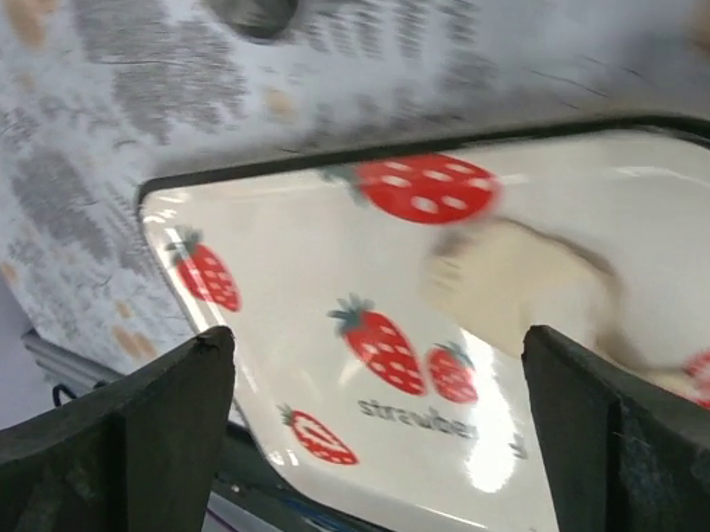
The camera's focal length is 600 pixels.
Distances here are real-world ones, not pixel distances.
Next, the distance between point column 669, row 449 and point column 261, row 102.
24.3cm
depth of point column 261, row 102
27.9cm
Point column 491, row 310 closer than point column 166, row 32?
yes
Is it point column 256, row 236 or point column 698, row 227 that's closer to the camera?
point column 698, row 227
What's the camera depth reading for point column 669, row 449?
7.2cm
